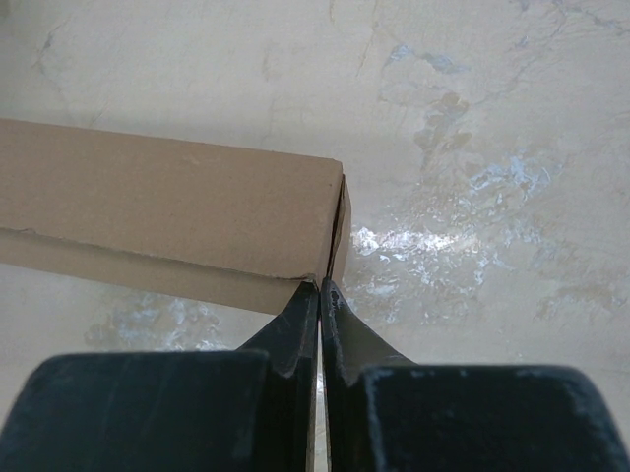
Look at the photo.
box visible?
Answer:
yes
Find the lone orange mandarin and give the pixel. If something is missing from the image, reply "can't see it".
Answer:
can't see it
